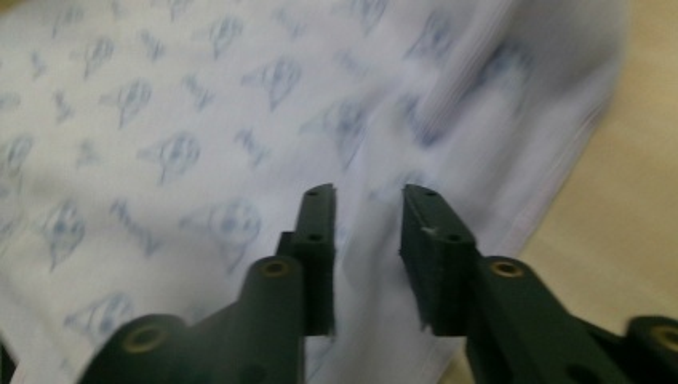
What's the camera depth reading for the cloth at 199,120? 17.7 cm
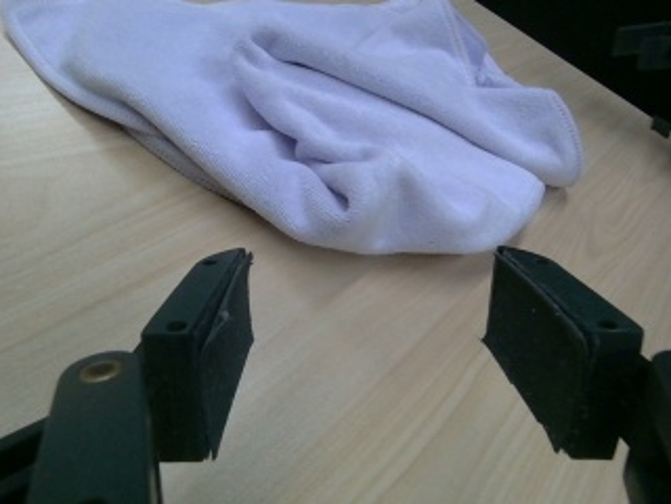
What's the camera depth reading for the cloth at 344,127? 25.8 cm
